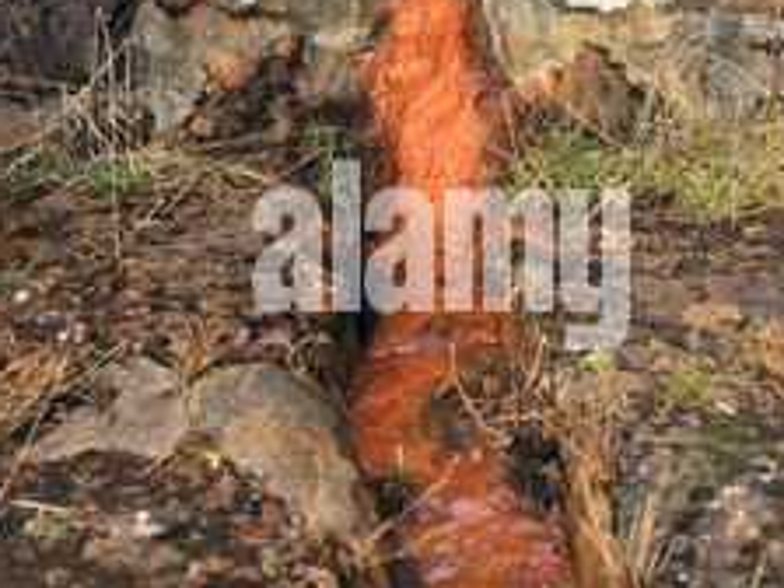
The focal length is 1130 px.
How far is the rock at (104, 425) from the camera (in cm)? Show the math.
Edge pixels: (32, 442), (182, 438)
Physical span: about 28.1 cm
Span in pixels = sqrt((182 - 32)^2 + (442 - 438)^2) = 150 px
Distance = focal length * physical span / span in pixels = 1130 * 28.1 / 150 = 211.7 cm
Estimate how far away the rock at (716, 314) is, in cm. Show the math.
Edge pixels: (681, 314), (743, 319)
Physical span: about 13.6 cm
Span in pixels = sqrt((743 - 681)^2 + (319 - 314)^2) = 62 px
Distance = focal length * physical span / span in pixels = 1130 * 13.6 / 62 = 247.9 cm
